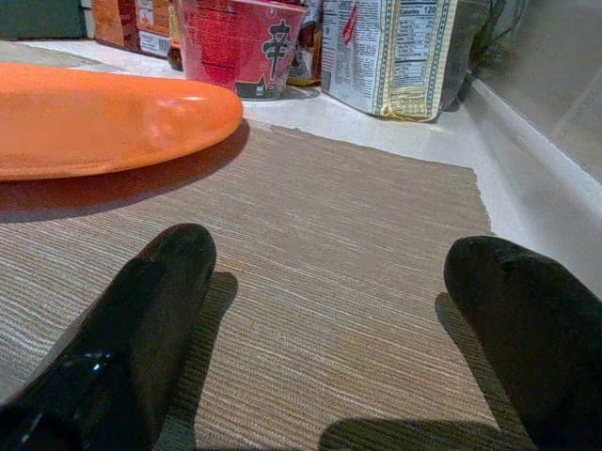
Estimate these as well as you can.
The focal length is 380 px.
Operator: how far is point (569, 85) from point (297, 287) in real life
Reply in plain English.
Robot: Measured point to point, point (297, 287) and point (569, 85) are 20.9 centimeters apart.
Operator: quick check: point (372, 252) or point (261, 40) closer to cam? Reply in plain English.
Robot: In the depth comparison of point (372, 252) and point (261, 40), the closer one is point (372, 252).
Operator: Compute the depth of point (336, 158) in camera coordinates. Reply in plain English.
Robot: The z-distance from the camera to point (336, 158) is 23.2 centimeters.
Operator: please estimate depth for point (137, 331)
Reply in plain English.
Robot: Measured from the camera, point (137, 331) is 6.0 centimeters away.
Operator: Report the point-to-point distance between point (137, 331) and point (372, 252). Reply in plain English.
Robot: From point (137, 331) to point (372, 252) it is 9.6 centimeters.
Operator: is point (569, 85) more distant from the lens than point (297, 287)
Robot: Yes
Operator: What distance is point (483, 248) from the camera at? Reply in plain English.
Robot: Point (483, 248) has a depth from the camera of 8.8 centimeters.
